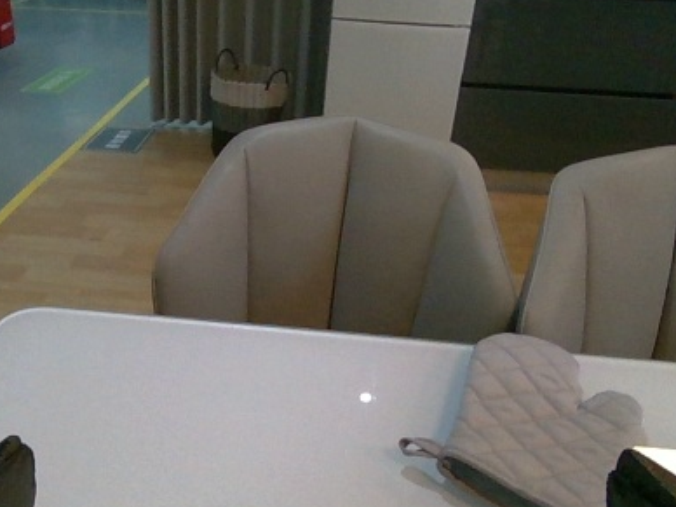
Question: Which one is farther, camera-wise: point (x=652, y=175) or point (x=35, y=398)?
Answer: Point (x=652, y=175).

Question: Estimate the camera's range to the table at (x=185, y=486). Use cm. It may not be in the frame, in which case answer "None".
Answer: 55.2 centimetres.

